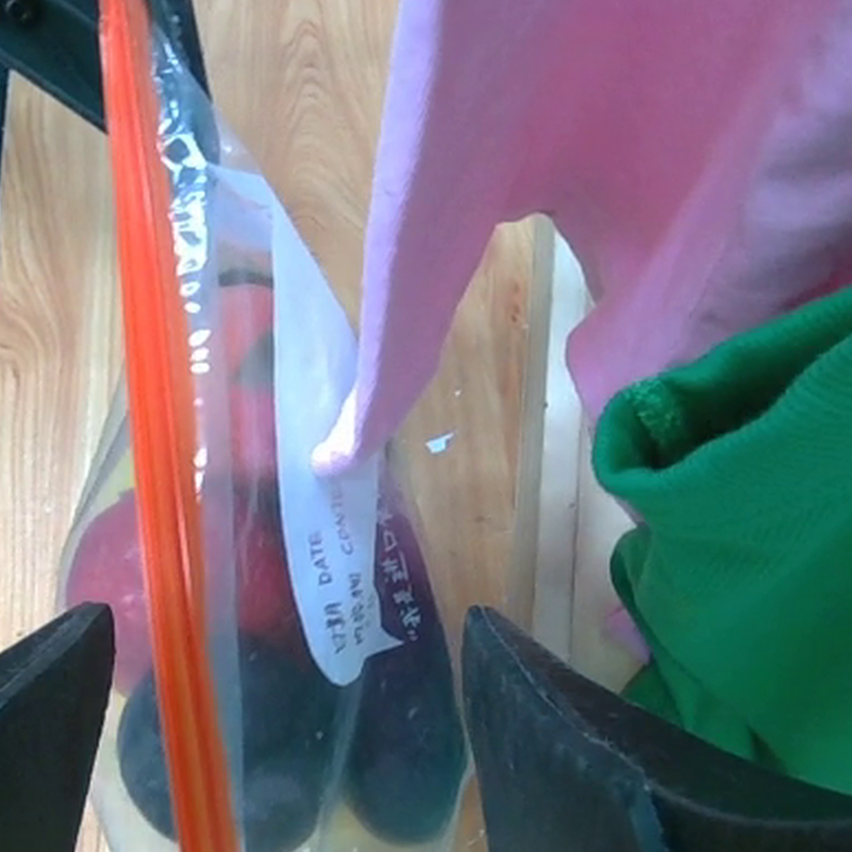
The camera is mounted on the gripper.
If a marble started at the green garment located at (824, 575) and rolled straight toward the right edge of the photo, would it cross the photo's centre line?

No

Which direction, right or left, would you tug the green garment located at (824, 575) to get it farther from the middle of the image?

Right

